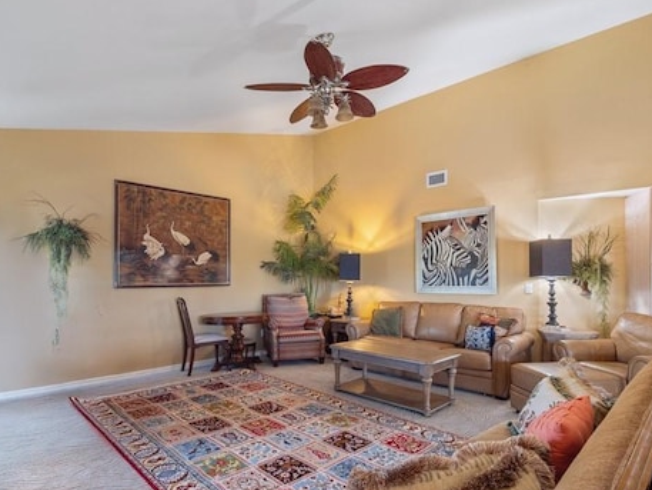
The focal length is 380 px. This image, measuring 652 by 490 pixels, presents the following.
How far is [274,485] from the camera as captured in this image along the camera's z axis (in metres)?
2.16

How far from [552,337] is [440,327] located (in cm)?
121

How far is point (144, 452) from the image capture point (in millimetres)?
2561

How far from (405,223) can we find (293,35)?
3148mm

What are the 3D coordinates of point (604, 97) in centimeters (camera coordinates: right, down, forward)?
(286, -148, 416)

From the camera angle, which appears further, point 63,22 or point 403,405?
point 403,405

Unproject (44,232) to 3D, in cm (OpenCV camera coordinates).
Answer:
(-299, -11, 400)

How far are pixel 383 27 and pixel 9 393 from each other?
5032 mm

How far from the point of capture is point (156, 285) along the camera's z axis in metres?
4.87

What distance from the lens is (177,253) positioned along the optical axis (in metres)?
5.11

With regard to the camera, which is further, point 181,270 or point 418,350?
point 181,270

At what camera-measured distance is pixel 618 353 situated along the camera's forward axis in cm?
335

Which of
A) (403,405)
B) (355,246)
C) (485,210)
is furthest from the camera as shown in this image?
(355,246)

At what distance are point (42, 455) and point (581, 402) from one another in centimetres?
329

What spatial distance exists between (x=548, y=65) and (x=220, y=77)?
3.59 meters

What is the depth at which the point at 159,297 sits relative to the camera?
4.90m

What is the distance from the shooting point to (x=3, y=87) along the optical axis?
310cm

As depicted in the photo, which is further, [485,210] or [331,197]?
[331,197]

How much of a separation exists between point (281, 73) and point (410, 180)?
2542 mm

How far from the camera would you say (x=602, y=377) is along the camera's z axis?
2903mm

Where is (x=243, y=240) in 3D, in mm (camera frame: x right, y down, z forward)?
(-1279, -31, 5859)

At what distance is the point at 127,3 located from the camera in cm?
250

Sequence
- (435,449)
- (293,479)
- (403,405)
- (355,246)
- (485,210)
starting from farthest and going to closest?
(355,246), (485,210), (403,405), (435,449), (293,479)
